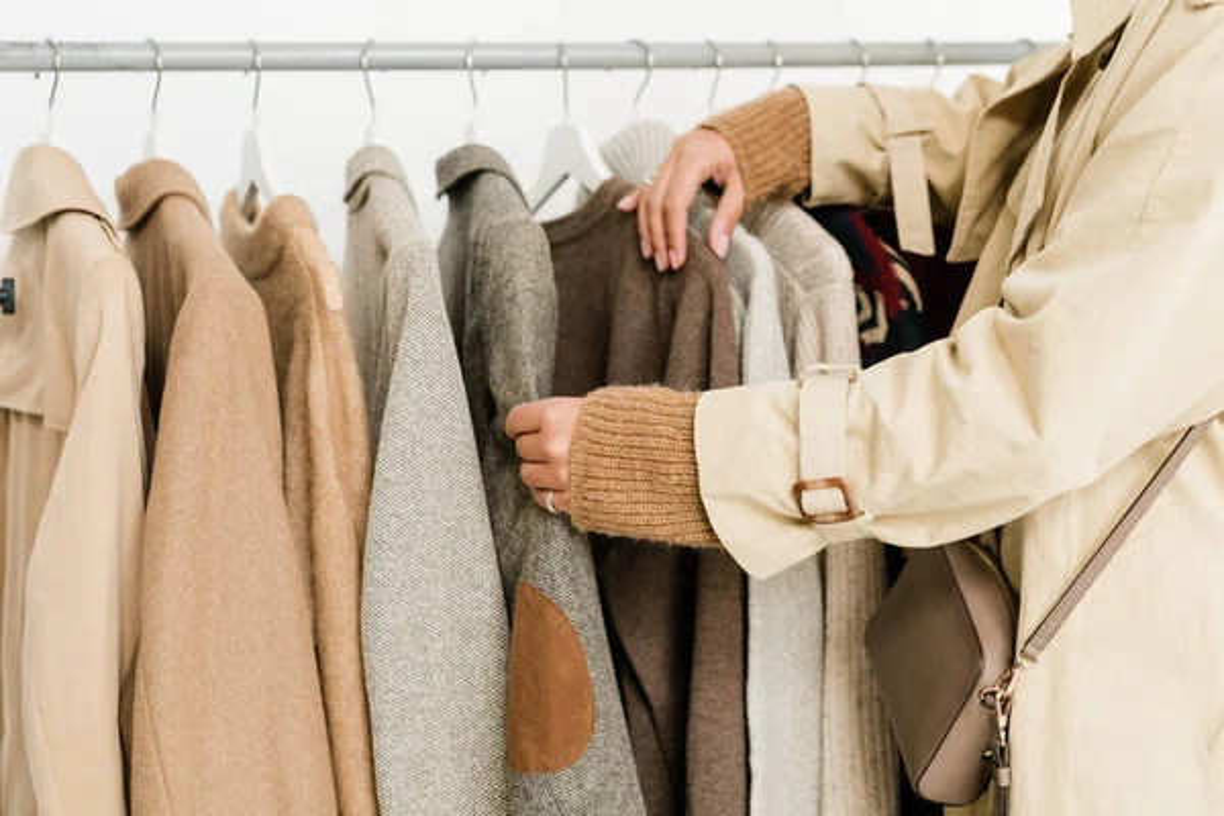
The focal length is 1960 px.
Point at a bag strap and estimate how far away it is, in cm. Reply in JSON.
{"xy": [1110, 545], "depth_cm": 141.5}
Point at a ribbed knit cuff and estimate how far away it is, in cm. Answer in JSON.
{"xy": [639, 468], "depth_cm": 148.0}
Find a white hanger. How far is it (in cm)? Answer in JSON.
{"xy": [253, 151], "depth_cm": 172.0}
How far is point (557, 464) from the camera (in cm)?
148.9
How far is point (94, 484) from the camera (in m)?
1.398
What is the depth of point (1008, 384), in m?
1.377
